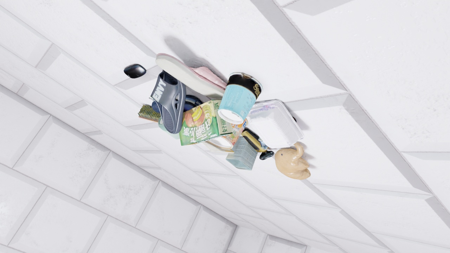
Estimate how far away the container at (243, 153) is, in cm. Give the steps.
Endpoints: (250, 144), (235, 167)
Real span ≈ 11.1 cm
Span in the image = √((250 - 235)² + (167 - 144)²) = 27 px
Focal length ≈ 320 px
Depth = focal length · real span / span in the image = 320 · 11.1 / 27 = 131.6 cm
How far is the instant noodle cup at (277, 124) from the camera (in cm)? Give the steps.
Endpoints: (255, 103), (289, 147)
Real span ≈ 17.7 cm
Span in the image = √((289 - 255)² + (147 - 103)²) = 56 px
Depth = focal length · real span / span in the image = 320 · 17.7 / 56 = 101.1 cm
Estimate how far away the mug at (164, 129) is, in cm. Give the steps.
Endpoints: (158, 120), (179, 139)
Real span ≈ 12.2 cm
Span in the image = √((179 - 158)² + (139 - 120)²) = 28 px
Depth = focal length · real span / span in the image = 320 · 12.2 / 28 = 139.4 cm
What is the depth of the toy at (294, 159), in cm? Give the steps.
Endpoints: (294, 143), (306, 178)
Real span ≈ 14.1 cm
Span in the image = √((306 - 294)² + (178 - 143)²) = 37 px
Depth = focal length · real span / span in the image = 320 · 14.1 / 37 = 121.9 cm
